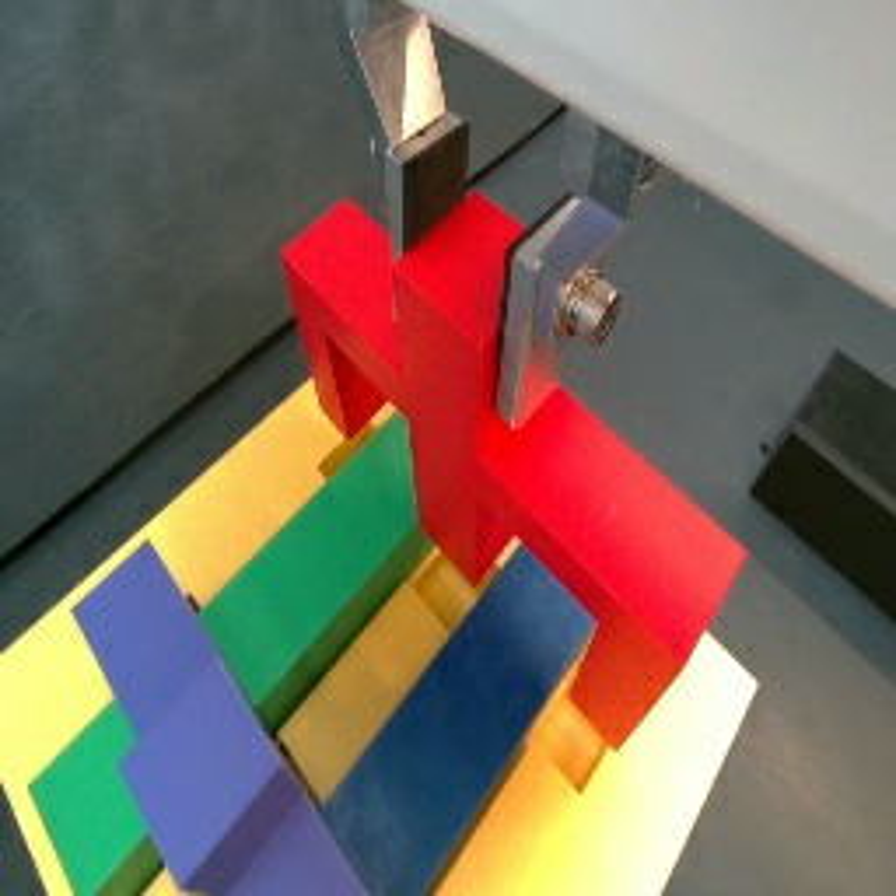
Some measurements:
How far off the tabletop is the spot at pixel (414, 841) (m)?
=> 0.079 metres
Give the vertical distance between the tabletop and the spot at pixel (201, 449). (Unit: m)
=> 0.000 metres
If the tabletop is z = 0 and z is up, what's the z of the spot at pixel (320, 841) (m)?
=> 0.096 metres
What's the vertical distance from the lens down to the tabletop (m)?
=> 0.277 metres
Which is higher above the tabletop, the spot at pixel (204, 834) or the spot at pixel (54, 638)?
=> The spot at pixel (204, 834)
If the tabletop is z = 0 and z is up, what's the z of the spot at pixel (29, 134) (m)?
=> 0.108 metres
